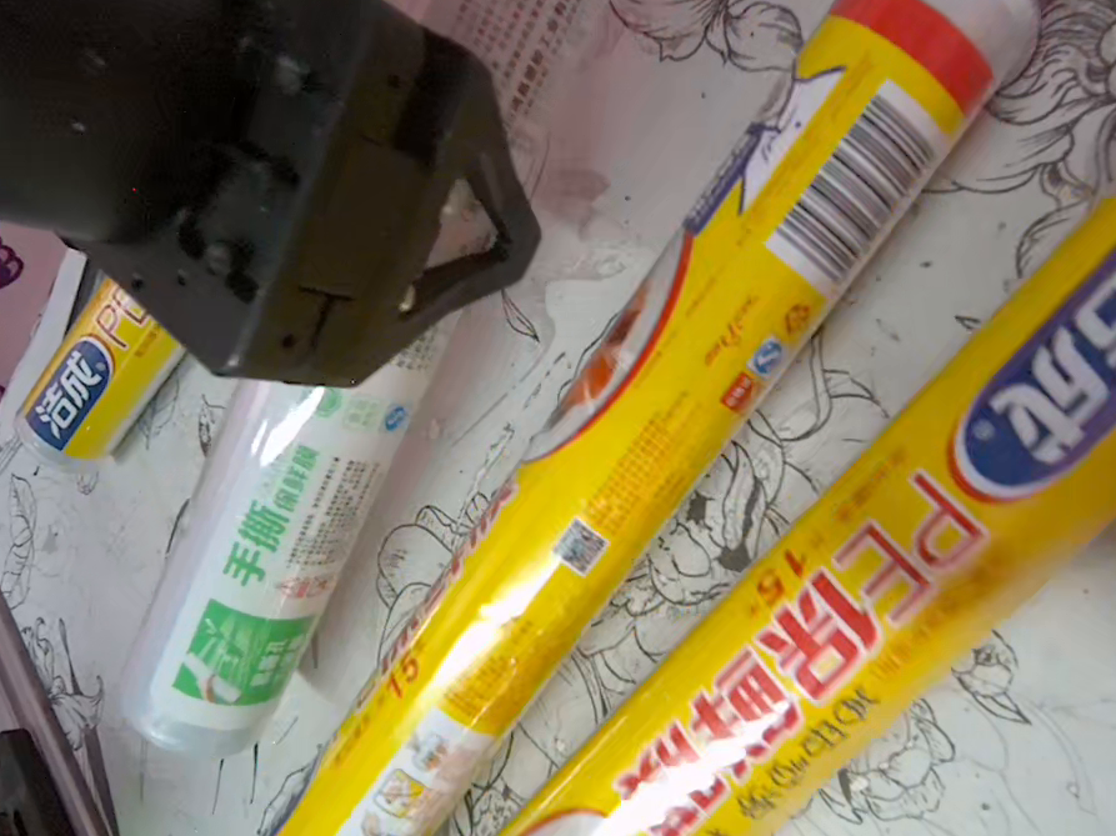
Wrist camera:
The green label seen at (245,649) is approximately 2.9 centimeters in width.
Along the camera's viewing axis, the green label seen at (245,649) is 23.7 centimeters out.
